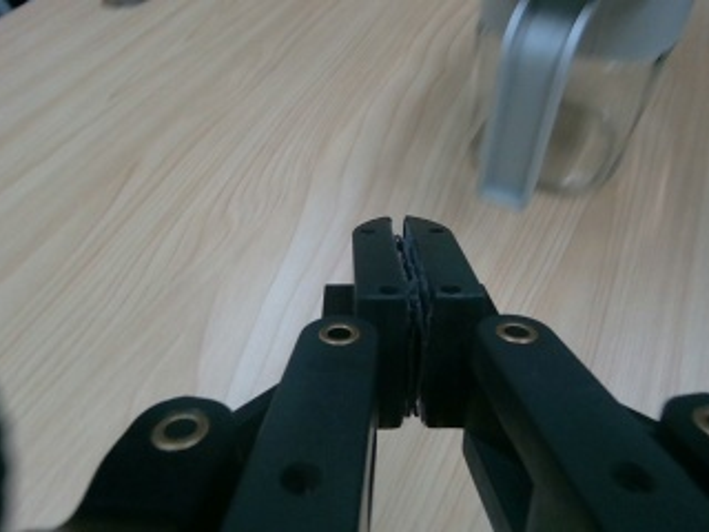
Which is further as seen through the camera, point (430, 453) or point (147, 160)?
point (147, 160)

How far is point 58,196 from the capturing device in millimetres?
258

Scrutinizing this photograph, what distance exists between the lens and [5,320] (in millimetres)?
211

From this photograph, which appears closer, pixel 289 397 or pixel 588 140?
pixel 289 397

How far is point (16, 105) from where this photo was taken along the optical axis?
0.318 meters

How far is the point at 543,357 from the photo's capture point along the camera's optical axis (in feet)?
0.220

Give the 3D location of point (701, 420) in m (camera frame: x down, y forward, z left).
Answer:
(0.018, 0.056, -0.041)

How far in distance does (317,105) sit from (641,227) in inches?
7.26

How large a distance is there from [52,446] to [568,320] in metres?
0.198

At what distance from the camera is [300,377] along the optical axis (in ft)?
0.215

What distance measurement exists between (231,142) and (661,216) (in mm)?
220

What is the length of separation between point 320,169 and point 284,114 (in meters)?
0.056

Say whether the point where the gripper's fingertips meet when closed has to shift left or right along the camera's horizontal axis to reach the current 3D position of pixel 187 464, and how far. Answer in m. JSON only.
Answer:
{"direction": "left", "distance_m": 0.031}

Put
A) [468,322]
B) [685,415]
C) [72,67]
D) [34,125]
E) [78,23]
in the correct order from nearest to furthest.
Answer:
[685,415], [468,322], [34,125], [72,67], [78,23]

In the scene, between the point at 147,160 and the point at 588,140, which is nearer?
the point at 588,140

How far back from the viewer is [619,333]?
0.588 ft

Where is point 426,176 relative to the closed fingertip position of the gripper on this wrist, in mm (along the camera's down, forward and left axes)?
(-47, 130, -24)

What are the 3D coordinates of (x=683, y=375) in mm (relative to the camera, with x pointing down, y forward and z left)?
(39, 167, -117)

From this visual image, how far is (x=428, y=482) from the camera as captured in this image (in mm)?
155

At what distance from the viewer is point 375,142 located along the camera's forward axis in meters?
0.260

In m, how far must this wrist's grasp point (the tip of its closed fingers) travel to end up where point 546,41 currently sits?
0.085

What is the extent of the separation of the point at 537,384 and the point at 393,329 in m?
0.027

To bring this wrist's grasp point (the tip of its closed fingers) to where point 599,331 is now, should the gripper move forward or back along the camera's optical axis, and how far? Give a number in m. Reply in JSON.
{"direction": "forward", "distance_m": 0.069}

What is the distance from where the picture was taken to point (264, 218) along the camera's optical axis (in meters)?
0.234

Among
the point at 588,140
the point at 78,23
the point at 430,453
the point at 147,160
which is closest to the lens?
the point at 430,453

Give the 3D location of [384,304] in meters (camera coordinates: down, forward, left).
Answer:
(0.007, 0.082, -0.005)

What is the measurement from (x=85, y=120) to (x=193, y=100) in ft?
0.223
